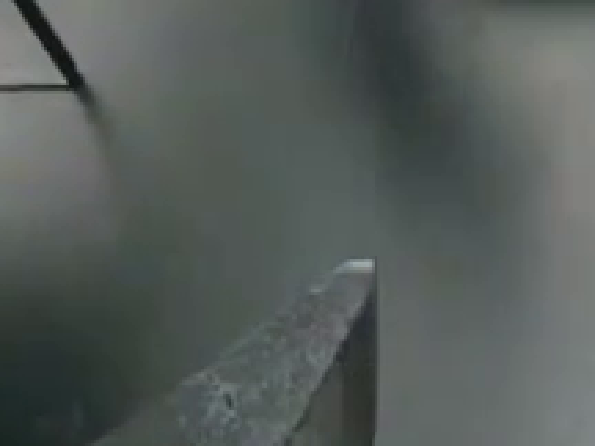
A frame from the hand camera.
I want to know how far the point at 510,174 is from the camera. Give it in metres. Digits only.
0.350

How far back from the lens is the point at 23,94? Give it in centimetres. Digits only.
42.5

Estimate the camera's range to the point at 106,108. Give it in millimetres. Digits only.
411

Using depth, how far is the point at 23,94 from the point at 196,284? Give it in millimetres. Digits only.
139

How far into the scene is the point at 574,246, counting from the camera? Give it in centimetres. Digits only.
32.8

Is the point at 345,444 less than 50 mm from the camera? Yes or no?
no

